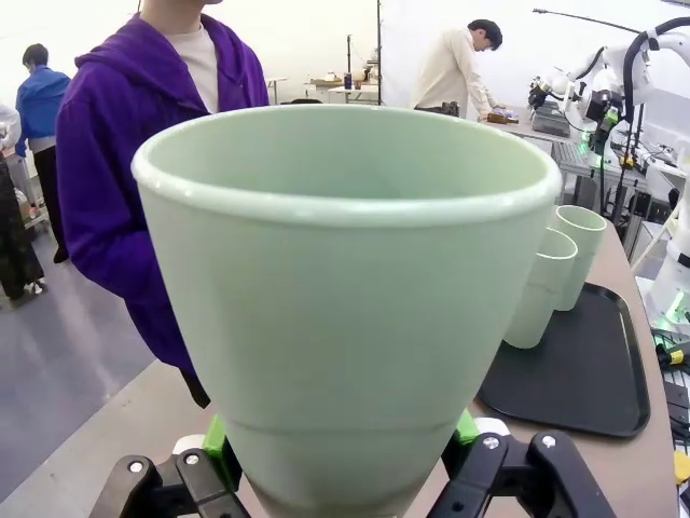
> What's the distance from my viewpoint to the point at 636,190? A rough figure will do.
Approx. 190 cm.
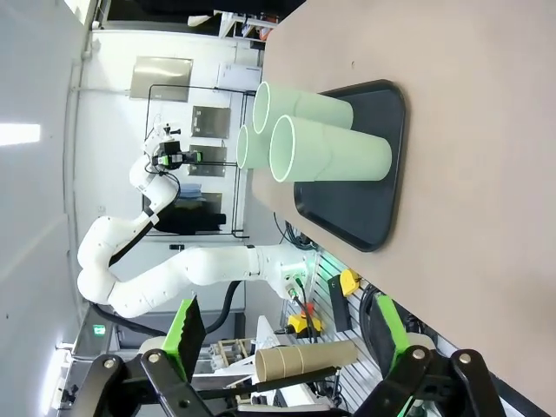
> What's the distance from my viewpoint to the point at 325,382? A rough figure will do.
Approx. 82 cm.
